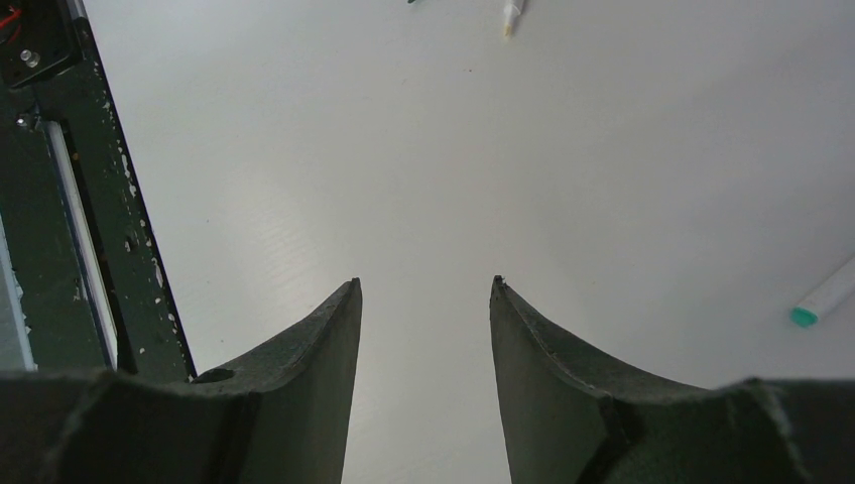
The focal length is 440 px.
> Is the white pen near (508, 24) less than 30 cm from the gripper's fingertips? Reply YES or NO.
YES.
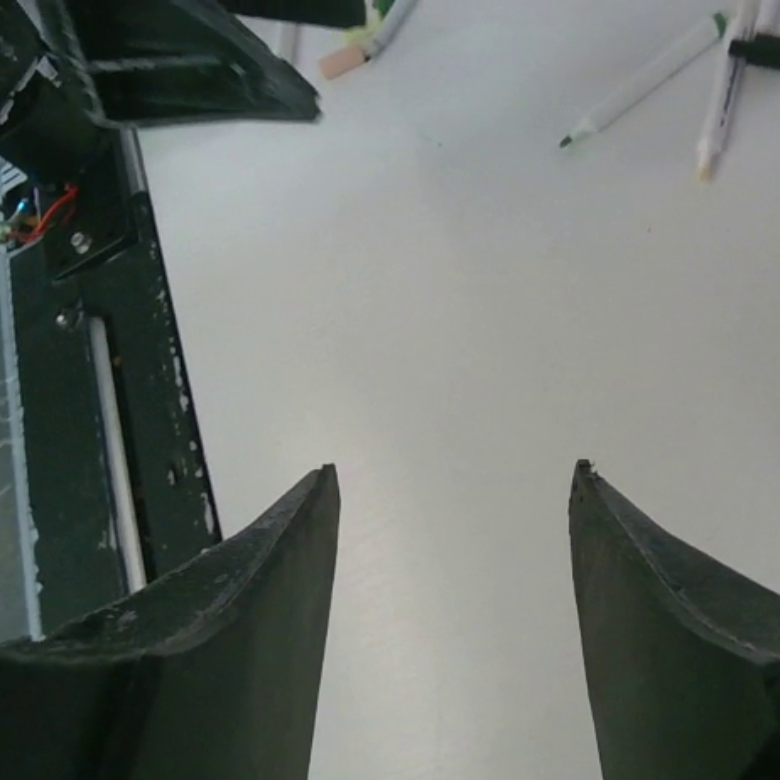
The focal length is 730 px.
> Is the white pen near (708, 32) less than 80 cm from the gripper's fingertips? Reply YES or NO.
YES.
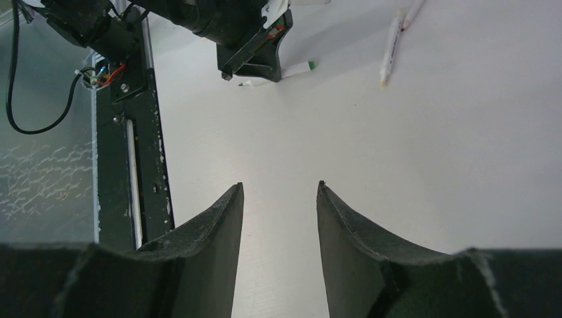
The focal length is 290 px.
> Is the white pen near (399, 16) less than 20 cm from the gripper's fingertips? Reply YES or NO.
NO.
